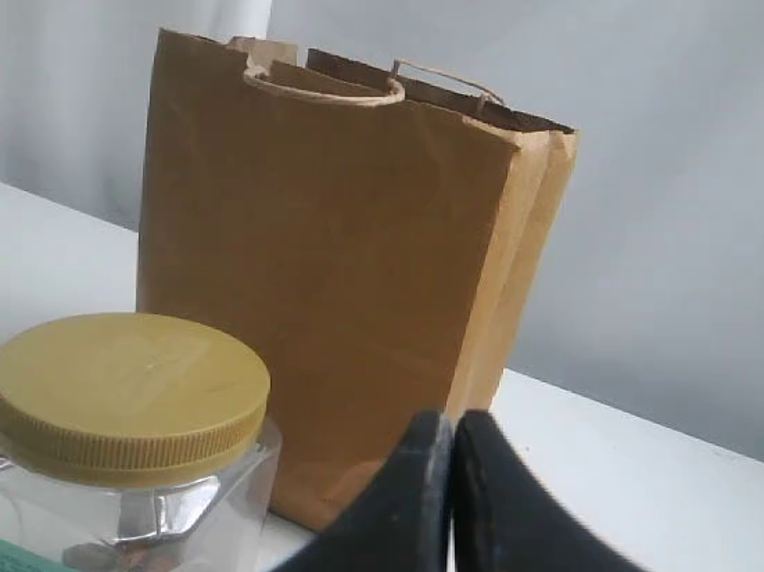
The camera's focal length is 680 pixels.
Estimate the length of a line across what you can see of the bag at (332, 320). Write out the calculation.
Actual span ≈ 31.2 cm
Endpoints: (301, 524), (371, 66)
Apparent span = √((371 − 301)² + (524 − 66)²) = 463 px
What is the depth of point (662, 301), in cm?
75.5
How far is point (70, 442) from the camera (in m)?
0.214
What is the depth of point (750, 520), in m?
0.585
